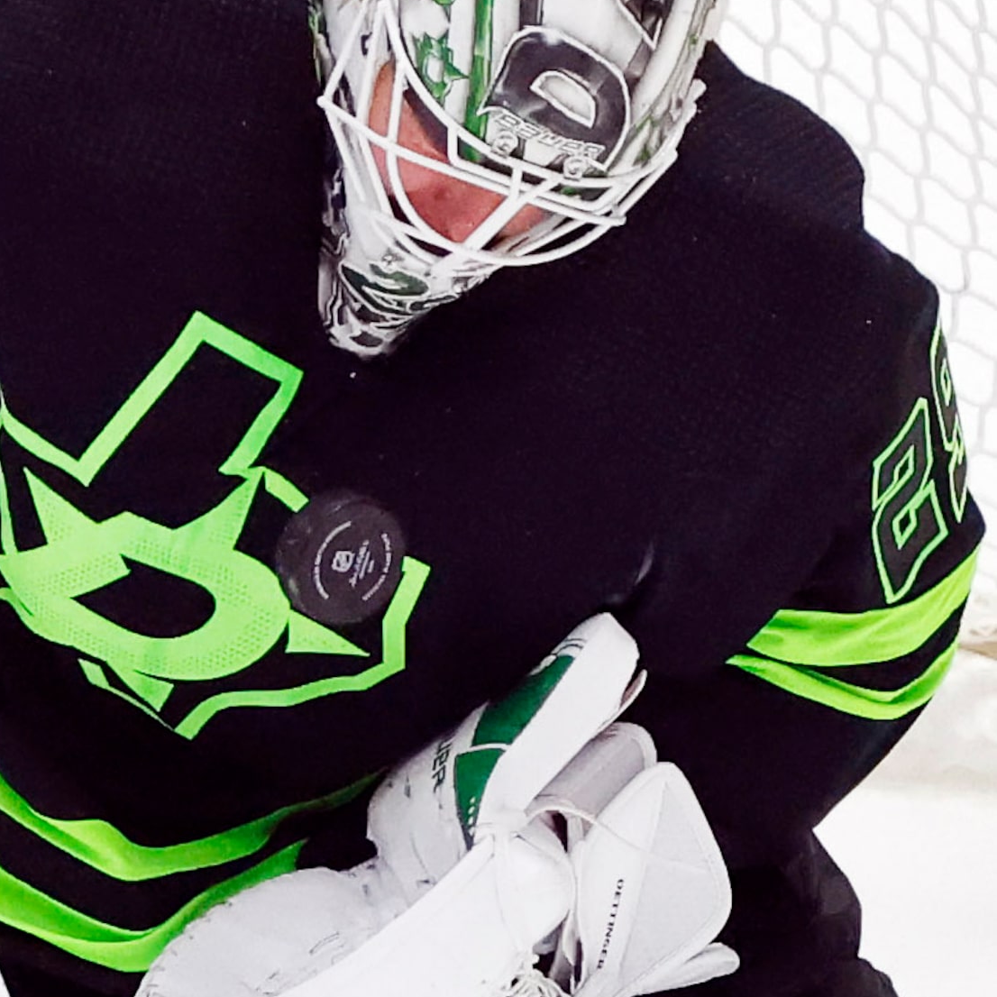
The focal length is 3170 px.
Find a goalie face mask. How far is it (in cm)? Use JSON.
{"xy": [505, 39], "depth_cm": 169.3}
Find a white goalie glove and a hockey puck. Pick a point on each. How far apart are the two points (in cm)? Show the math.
White goalie glove: pixel (461, 924), depth ~ 186.8 cm
Hockey puck: pixel (340, 558), depth ~ 185.6 cm
Gap across the image ~ 22.7 cm
Depth gap = 186.8 - 185.6 = 1.2 cm
Distance = sqrt(gap across the image**2 + depth gap**2) = sqrt(22.7**2 + 1.2**2) = 22.7 cm
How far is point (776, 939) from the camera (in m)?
2.107
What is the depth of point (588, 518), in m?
1.878
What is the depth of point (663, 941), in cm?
200.9
